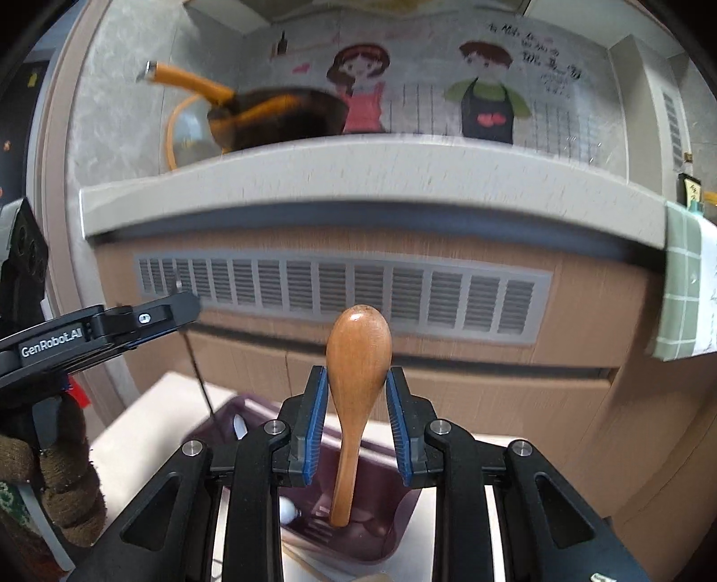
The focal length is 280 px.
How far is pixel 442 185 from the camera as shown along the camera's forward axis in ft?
0.658

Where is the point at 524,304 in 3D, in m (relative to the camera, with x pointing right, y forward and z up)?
(0.167, 0.239, 0.000)

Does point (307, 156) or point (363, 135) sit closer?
point (307, 156)

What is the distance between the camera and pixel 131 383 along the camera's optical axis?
520 mm

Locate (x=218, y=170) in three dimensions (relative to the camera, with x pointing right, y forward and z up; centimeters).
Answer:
(-14.7, 24.1, 14.1)

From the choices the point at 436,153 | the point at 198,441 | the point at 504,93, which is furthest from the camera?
the point at 504,93

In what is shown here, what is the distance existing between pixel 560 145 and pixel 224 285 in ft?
3.075

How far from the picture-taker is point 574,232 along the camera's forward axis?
0.201 metres

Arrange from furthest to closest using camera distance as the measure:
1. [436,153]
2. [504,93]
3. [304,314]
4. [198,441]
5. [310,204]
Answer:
[504,93], [304,314], [310,204], [436,153], [198,441]

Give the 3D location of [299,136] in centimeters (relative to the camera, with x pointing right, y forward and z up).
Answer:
(-11.3, 45.7, 32.6)

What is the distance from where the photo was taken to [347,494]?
0.344 ft

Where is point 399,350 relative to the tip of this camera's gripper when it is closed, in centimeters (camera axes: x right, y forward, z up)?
(4.5, 16.4, -1.4)

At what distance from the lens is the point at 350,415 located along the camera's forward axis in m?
0.115

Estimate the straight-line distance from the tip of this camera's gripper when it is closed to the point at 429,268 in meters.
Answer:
0.157

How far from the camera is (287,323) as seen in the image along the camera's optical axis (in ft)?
1.038

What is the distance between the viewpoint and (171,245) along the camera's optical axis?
12.79 inches

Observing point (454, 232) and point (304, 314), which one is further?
point (304, 314)

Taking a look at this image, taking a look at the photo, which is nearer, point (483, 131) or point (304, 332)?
point (304, 332)

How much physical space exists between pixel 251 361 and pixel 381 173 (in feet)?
0.966

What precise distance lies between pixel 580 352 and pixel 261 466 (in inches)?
13.12

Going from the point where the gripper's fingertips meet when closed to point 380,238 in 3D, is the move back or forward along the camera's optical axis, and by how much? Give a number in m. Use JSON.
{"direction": "forward", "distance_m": 0.126}

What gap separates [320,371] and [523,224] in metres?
0.222

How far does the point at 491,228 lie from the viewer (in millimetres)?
225

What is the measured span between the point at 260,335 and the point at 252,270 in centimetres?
8.7

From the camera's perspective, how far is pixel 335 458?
19.8cm

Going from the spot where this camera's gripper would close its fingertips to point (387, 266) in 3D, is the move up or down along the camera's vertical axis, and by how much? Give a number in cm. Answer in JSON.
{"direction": "up", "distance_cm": 7.2}

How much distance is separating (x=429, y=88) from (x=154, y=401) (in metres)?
1.001
